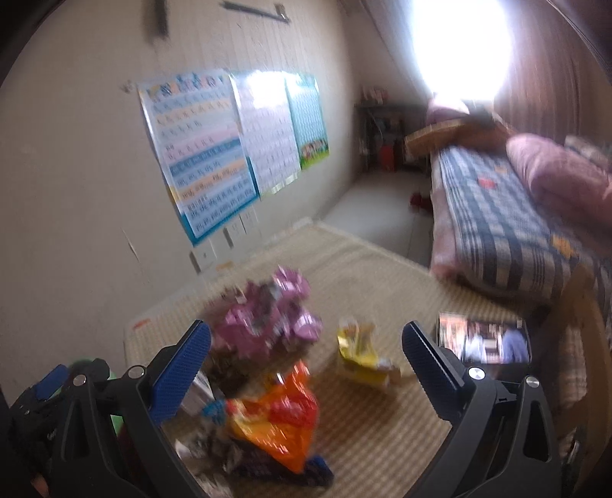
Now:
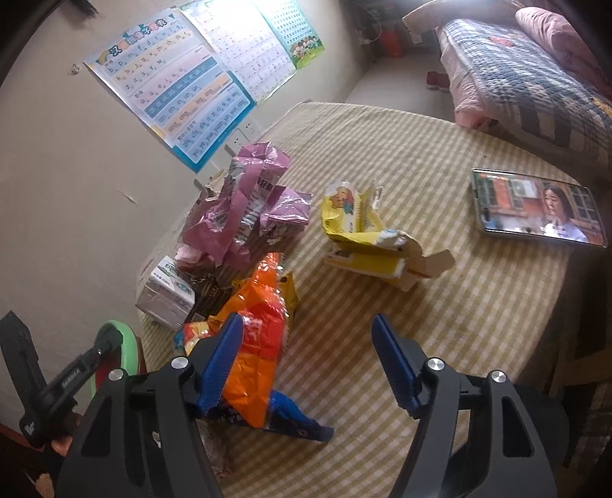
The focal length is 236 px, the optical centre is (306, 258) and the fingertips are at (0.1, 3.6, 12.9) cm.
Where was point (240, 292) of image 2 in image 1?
[282, 386]
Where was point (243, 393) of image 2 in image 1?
[285, 451]
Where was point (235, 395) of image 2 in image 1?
[279, 452]
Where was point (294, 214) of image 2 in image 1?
[309, 332]
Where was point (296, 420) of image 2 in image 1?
[321, 467]
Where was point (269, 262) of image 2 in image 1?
[301, 368]
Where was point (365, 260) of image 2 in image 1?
[365, 375]
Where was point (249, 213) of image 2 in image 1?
[278, 325]
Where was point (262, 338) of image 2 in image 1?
[304, 418]
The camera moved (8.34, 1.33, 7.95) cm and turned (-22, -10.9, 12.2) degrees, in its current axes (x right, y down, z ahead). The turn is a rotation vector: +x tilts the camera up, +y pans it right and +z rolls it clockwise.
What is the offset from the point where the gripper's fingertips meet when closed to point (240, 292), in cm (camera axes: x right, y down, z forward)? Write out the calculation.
Match in image 1: (282, 386)
Lens distortion: large, but it has little effect on this depth
With the camera's turn undone = (282, 386) rotated by (22, 10.9, -12.2) degrees = (343, 283)
Disparity in x = 343 - 240 = 103 px
Pixels from centre = 343 - 306 = 37 px
Depth = (focal length × move right - pixels from centre × move ahead) / disparity = (236 × 8.34 - 37 × 7.95) / 103 = (1968.24 - 294.15) / 103 = 1674.09 / 103 = 16.3 cm
Right of the camera ≈ -4.7 cm
Down from the camera ≈ 2.4 cm
Offset = (right, down, depth) - fingertips = (-4.7, 2.4, 16.3) - (0.1, 3.6, 12.9) = (-4.8, -1.2, 3.4) cm
Between the fingers? no
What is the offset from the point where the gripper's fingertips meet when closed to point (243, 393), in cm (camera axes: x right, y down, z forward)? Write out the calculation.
Match in image 1: (285, 451)
Lens distortion: too large to triangulate
Depth ≈ 12.1 cm
Right of the camera ≈ -3.8 cm
Down from the camera ≈ 8.1 cm
Offset = (right, down, depth) - fingertips = (-3.8, 8.1, 12.1) - (0.1, 3.6, 12.9) = (-3.9, 4.5, -0.8) cm
Between the fingers? no
